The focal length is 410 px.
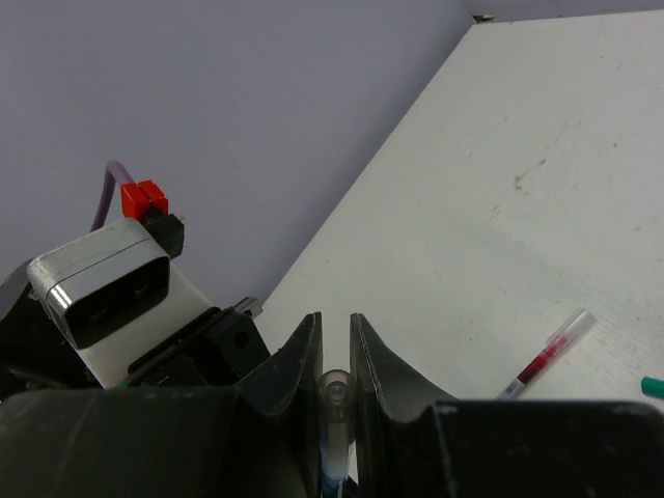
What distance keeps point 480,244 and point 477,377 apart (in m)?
0.150

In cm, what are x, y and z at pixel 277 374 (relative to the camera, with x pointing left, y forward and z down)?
(1.4, 9.0, 2.6)

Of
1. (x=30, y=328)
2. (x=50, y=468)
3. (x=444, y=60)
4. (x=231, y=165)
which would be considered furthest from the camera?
(x=444, y=60)

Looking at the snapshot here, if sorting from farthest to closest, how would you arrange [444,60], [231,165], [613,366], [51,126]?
[444,60]
[231,165]
[51,126]
[613,366]

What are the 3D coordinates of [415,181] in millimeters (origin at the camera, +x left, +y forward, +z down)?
(-110, 598, -109)

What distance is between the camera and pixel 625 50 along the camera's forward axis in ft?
1.457

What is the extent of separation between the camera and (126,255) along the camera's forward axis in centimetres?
15.2

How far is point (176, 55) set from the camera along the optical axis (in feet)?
1.855

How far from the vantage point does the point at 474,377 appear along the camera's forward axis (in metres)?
0.393

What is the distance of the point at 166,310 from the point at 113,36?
1.665 ft

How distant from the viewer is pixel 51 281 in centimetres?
13.8

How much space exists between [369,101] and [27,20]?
483 mm

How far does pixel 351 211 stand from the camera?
684mm

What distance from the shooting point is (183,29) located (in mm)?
556

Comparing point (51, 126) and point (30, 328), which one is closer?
point (30, 328)

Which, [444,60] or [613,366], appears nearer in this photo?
[613,366]

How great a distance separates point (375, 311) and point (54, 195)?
0.482 m

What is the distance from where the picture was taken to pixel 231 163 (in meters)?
0.659

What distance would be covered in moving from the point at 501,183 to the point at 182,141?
459 millimetres

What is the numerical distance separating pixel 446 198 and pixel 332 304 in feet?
0.727

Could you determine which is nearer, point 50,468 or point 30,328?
point 50,468

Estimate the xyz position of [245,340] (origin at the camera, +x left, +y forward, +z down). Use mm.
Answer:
(44, 190, 40)

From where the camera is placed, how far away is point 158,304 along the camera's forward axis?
0.620 ft
